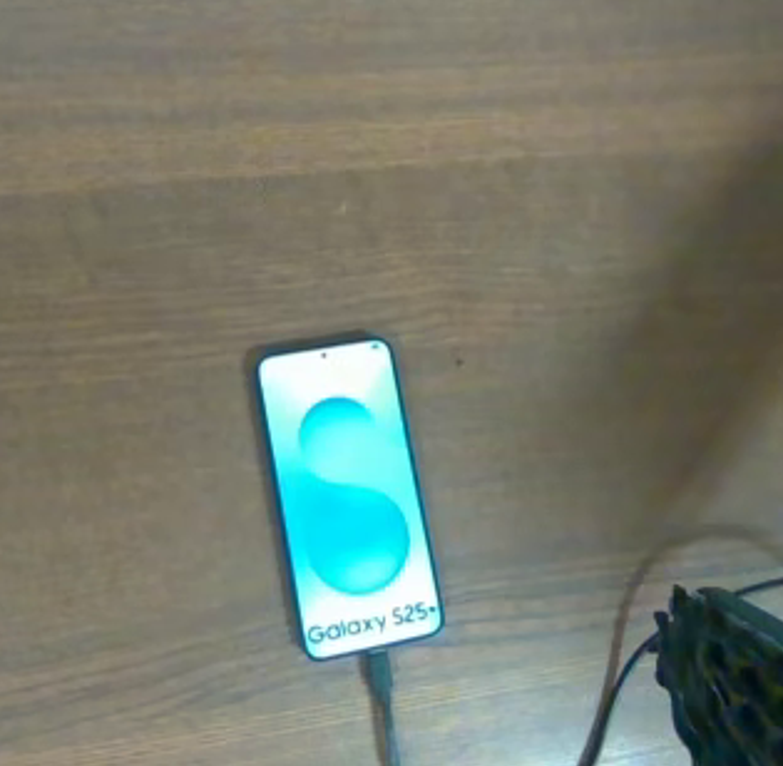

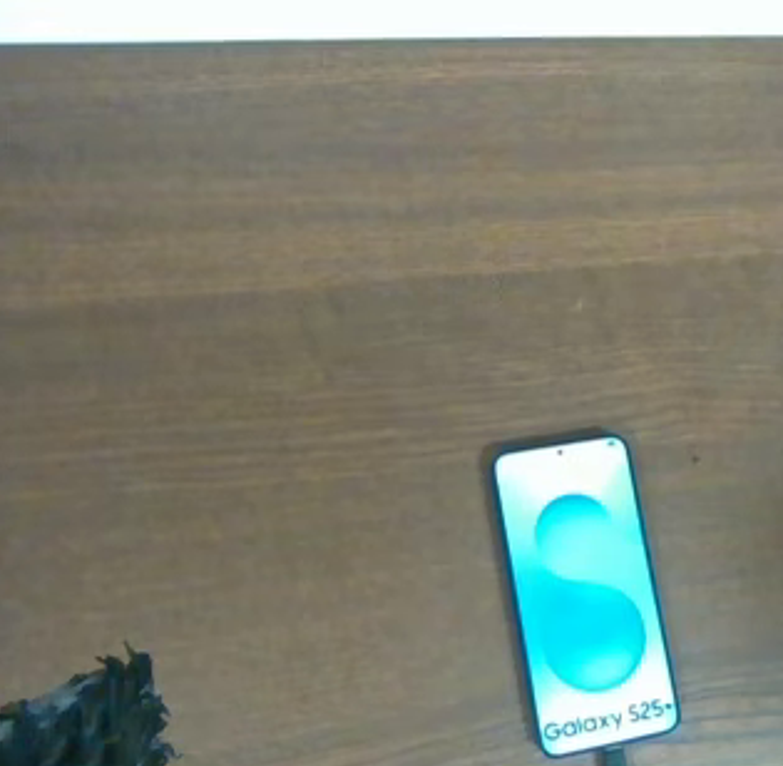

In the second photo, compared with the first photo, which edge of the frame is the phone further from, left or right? left
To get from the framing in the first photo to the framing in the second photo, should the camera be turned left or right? left
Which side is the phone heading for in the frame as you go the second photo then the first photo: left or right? left
